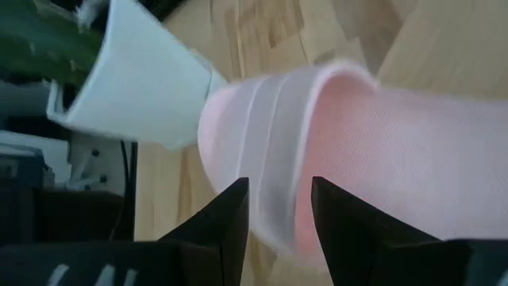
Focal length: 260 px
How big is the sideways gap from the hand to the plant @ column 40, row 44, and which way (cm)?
Left by 18.3 cm.
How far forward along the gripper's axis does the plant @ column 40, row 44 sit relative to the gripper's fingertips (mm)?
About 119 mm.
